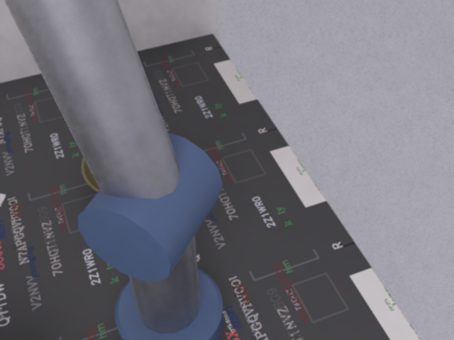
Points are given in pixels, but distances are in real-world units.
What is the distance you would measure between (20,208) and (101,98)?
400 millimetres

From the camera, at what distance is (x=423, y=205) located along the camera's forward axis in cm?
195.0

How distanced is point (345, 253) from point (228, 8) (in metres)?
2.300

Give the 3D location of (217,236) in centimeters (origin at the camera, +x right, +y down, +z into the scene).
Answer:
(-1.1, 7.8, 69.2)

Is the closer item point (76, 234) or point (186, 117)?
point (76, 234)

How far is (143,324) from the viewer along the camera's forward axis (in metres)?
0.575

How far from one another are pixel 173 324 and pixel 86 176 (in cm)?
24.1

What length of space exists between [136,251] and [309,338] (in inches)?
9.58

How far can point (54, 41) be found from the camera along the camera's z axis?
0.349 metres

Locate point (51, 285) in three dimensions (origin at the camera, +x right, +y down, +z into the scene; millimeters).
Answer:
(-193, 127, 647)

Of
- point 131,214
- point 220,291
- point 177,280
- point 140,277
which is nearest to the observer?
point 131,214

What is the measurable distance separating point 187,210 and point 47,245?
0.987 ft

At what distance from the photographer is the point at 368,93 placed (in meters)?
2.352

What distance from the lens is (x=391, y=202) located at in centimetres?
195.8

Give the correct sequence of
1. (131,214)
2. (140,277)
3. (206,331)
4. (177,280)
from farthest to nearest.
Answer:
(206,331) → (177,280) → (140,277) → (131,214)

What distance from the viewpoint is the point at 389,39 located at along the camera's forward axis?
2.612 metres

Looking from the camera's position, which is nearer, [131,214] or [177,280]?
[131,214]

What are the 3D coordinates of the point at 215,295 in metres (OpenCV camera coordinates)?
(-0.012, 0.127, 0.597)

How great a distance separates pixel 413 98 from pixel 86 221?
208.8 centimetres

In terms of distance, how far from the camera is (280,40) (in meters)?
2.618

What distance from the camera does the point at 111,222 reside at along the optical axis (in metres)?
0.433

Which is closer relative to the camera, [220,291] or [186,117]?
[220,291]

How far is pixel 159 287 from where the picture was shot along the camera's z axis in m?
0.510
